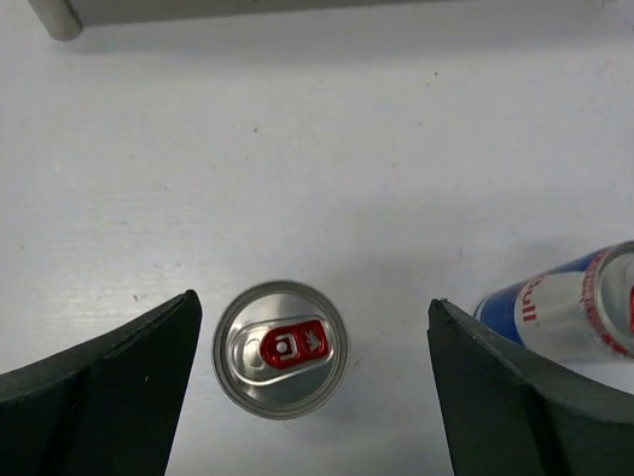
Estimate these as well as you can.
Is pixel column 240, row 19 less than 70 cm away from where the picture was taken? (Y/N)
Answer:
Y.
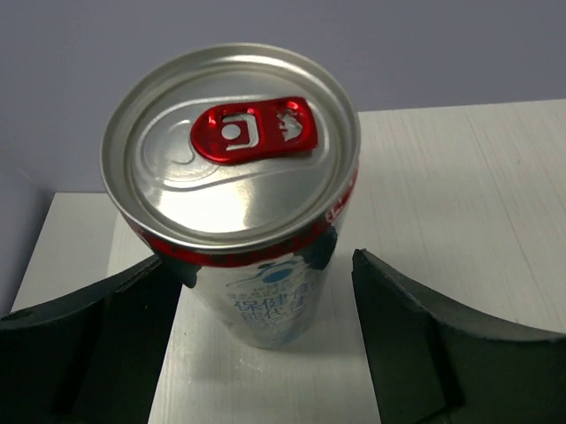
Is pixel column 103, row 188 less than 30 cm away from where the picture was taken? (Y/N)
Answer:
N.
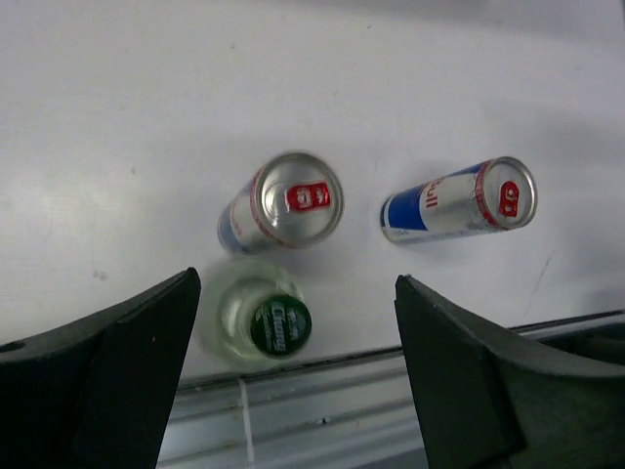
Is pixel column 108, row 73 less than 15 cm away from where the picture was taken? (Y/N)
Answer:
N.
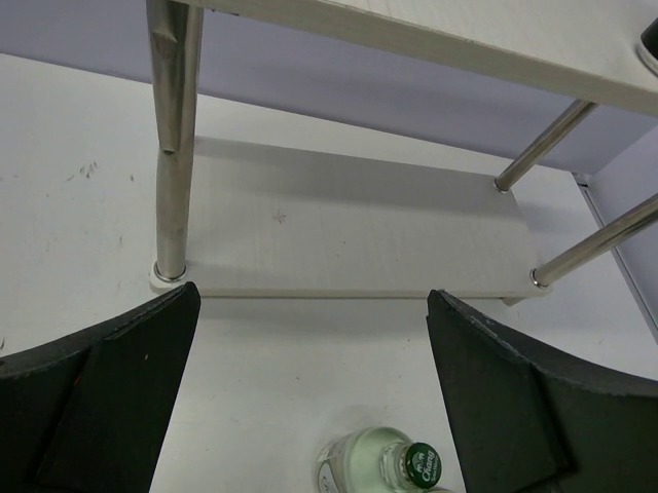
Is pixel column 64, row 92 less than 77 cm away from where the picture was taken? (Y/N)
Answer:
Y.
